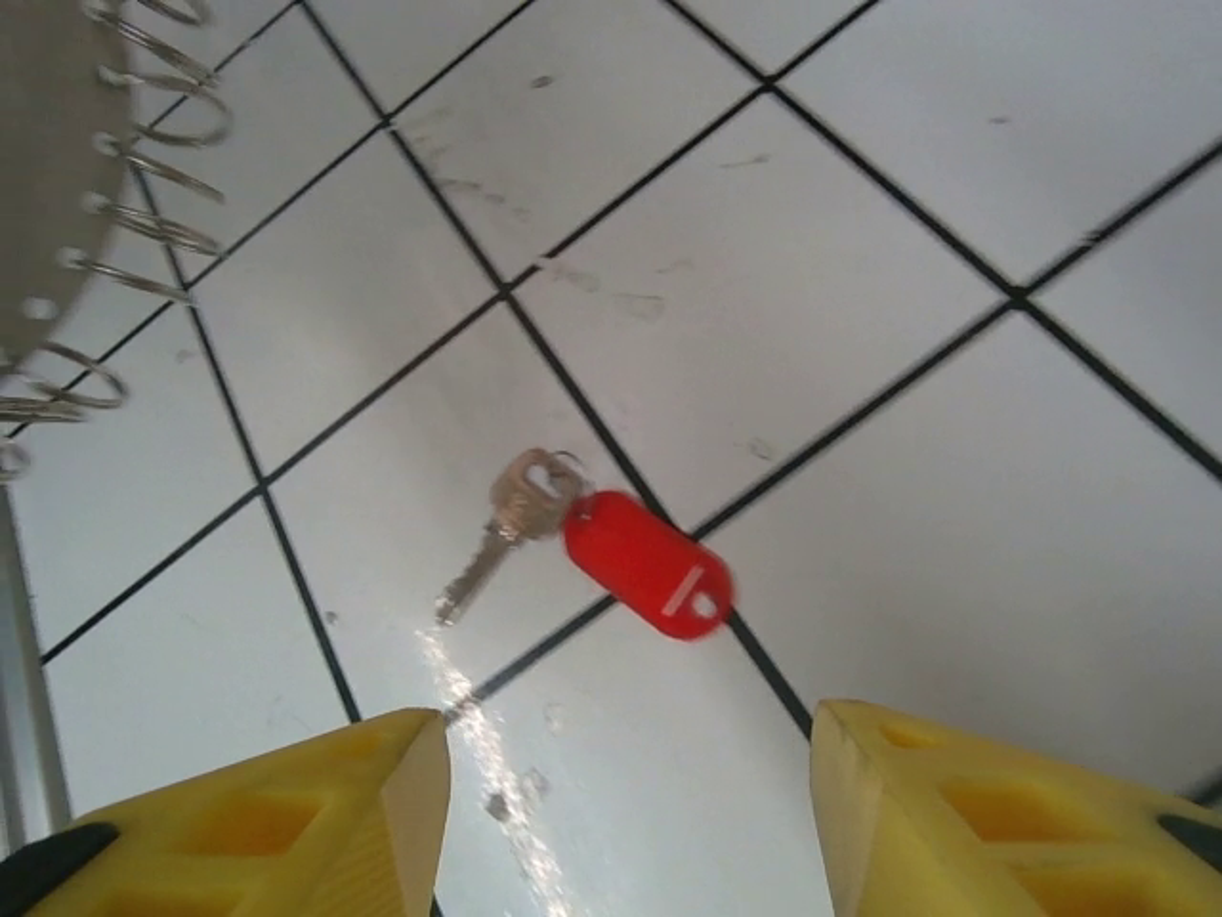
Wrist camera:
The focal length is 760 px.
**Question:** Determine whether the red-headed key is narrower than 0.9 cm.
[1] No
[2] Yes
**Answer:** 1

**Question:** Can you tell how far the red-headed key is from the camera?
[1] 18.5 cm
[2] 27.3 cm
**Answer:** 1

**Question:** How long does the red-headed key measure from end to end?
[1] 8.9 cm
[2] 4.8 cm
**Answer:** 2

